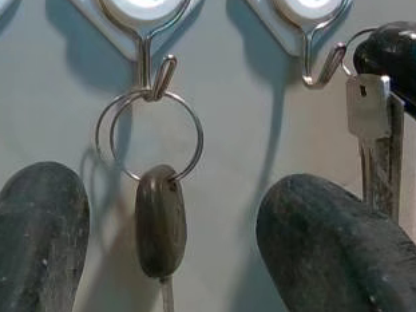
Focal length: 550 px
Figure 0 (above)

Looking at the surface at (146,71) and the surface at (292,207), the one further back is the surface at (146,71).
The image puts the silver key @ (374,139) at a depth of 18 cm.
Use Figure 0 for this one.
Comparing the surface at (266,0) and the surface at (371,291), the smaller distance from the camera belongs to the surface at (371,291).
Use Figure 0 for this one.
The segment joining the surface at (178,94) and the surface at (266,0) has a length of 4 cm.
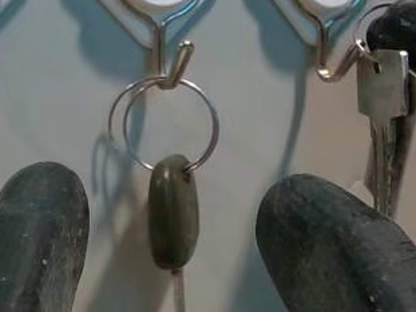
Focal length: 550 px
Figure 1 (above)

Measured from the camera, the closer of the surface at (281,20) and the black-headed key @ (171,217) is the black-headed key @ (171,217).
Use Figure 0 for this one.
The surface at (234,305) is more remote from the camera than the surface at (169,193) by 5 cm.
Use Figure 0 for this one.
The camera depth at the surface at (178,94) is 18 cm.
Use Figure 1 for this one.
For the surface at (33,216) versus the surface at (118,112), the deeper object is the surface at (118,112).
